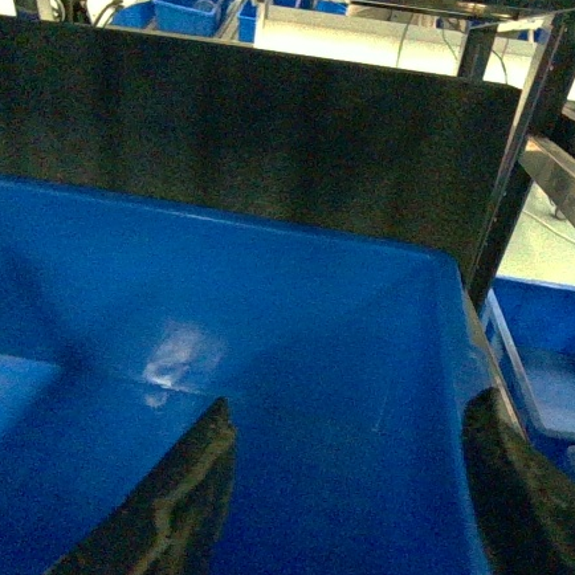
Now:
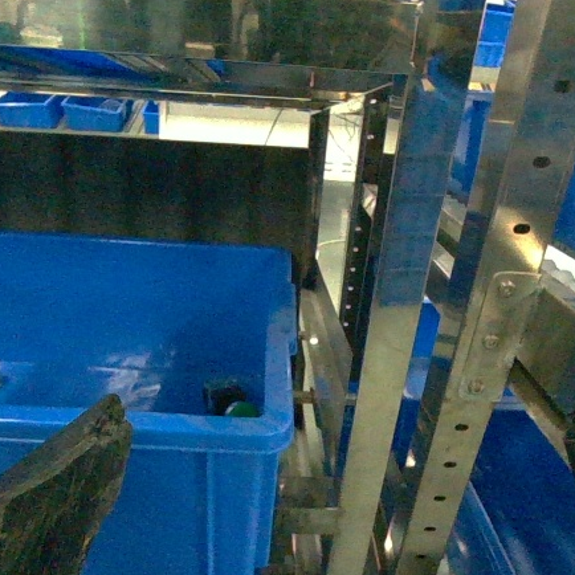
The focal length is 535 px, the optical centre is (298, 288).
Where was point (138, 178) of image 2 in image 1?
[222, 113]
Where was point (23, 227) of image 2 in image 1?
[46, 173]
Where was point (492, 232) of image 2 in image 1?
out of view
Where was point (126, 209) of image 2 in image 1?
[199, 163]
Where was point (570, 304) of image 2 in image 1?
out of view
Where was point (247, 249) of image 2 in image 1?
[384, 249]
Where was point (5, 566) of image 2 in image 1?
on the gripper
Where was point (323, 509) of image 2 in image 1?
out of view
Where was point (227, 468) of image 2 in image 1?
out of view
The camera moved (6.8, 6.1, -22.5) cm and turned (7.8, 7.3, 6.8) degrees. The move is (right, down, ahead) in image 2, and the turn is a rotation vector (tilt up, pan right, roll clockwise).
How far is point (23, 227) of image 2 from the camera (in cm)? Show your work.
In image 1: (46, 173)
Lens distortion: small
Without the rotation = (46, 173) rotated by (-7.8, -7.3, -6.8) degrees = (-46, 278)
Parallax in x = -46 - 23 = -69 px
Pixels from centre = -46 - 298 = -344 px
Depth = (focal length * move right - pixels from centre * move ahead) / parallax = (535 * 6.8 - (-344) * (-22.5)) / (-69) = (3638 - 7740) / (-69) = -4102 / (-69) = 59.4 cm
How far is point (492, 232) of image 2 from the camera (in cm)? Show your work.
In image 1: out of view, so can't triangulate
Depth by eye: about 38.0 cm
